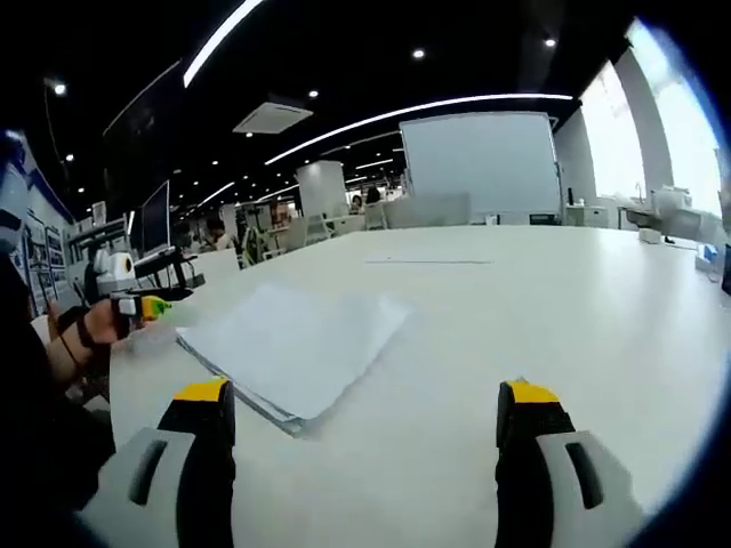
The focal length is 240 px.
What is the true 3D distance from point column 388, row 451 to point column 193, row 206 (cm)? Leave out the unit. 662.1
Which sits in front relative to the camera, point column 415, row 242 or point column 438, row 476? point column 438, row 476
Give an estimate of the distance between point column 358, row 432 and the table at column 548, row 319. In cm, please. Leave out the unit. 21.9
